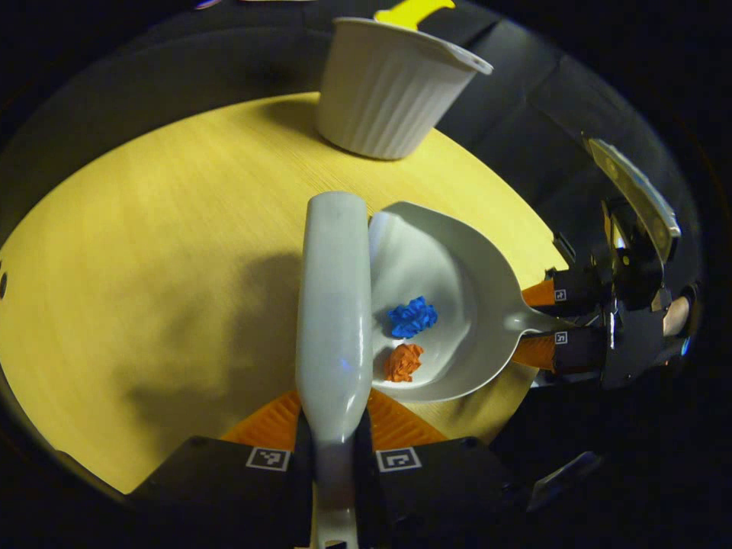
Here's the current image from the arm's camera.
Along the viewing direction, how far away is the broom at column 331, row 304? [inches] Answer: about 4.4 inches
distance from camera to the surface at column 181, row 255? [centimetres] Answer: about 17.7 centimetres
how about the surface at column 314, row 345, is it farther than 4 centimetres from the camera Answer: yes
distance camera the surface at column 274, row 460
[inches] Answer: about 2.2 inches
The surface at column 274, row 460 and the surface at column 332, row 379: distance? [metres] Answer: about 0.049 metres
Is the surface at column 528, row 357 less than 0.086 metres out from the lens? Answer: no
